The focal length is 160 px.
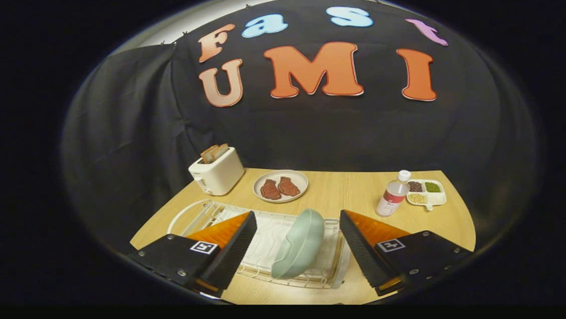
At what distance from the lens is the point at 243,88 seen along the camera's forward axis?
62.5cm

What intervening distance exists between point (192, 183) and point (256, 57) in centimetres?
67.2

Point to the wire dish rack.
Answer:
[268,231]

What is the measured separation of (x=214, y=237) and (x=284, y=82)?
60.2cm

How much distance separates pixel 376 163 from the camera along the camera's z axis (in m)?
0.594

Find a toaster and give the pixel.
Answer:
[217, 171]

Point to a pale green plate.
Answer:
(299,244)

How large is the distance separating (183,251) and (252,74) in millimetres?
678

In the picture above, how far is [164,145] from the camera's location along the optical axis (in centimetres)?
78.4

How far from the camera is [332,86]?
49.7cm

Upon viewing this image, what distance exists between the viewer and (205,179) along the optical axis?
0.505 meters

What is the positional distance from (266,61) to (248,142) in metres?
0.440

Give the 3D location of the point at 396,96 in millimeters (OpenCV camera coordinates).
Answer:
(387, -248, 426)

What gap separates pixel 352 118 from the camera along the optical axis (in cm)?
53.8

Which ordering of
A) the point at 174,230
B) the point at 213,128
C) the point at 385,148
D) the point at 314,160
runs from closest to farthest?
the point at 174,230, the point at 385,148, the point at 314,160, the point at 213,128

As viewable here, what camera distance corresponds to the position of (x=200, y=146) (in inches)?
34.88

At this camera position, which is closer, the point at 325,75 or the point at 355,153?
the point at 325,75

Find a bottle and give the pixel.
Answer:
(393, 194)

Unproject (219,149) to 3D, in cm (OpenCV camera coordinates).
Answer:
(-22.9, -3.9, 56.3)

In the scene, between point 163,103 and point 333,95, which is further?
point 163,103

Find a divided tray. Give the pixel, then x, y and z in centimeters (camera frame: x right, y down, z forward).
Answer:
[426, 192], at (47.5, 13.0, 38.0)

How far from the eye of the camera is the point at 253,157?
2.740 ft
